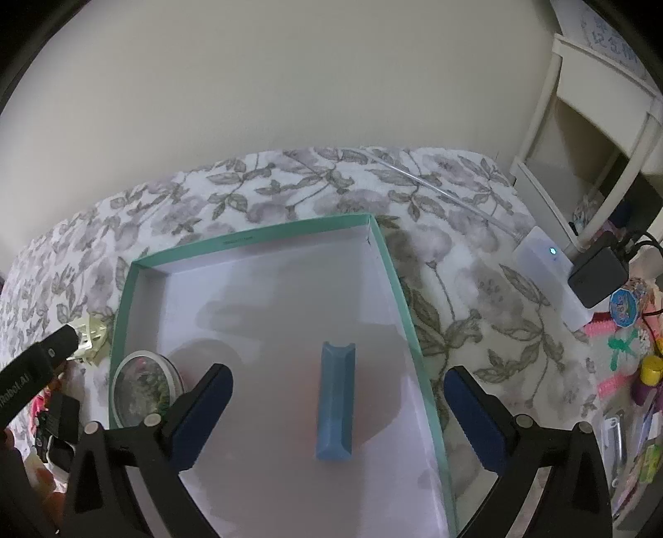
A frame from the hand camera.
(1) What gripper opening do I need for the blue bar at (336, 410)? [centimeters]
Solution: 1.9 centimeters
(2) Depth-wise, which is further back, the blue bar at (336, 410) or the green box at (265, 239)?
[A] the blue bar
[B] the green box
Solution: B
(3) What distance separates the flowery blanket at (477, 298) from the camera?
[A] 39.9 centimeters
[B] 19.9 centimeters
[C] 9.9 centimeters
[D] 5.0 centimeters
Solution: B
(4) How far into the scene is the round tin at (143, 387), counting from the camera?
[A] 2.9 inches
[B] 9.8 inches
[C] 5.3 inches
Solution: C
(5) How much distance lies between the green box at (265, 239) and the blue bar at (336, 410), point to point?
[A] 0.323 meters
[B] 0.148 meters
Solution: B
